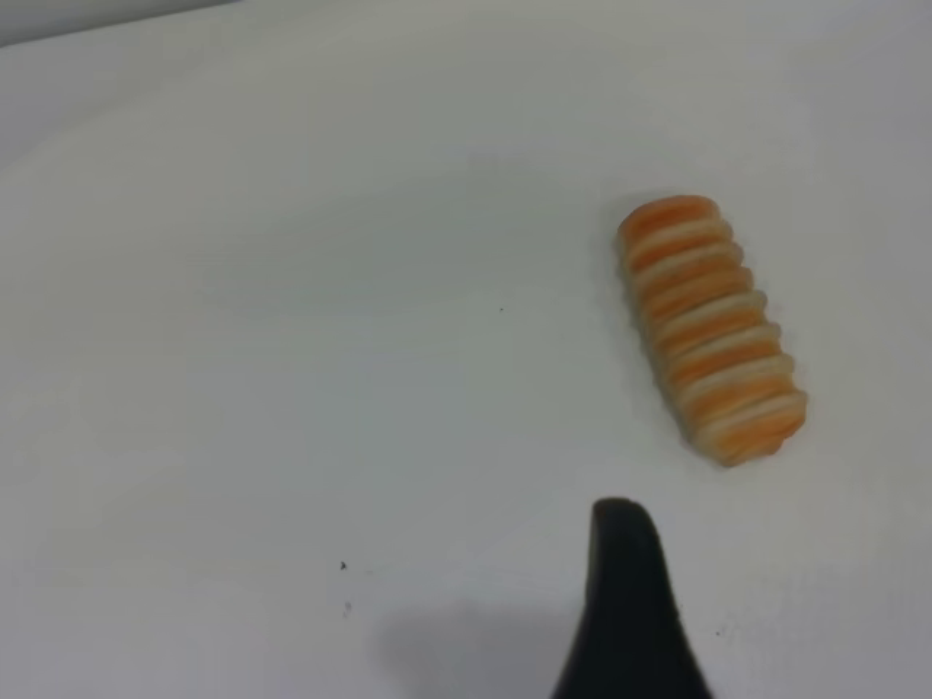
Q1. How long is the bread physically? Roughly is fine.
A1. 6 inches

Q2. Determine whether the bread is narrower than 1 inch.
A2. no

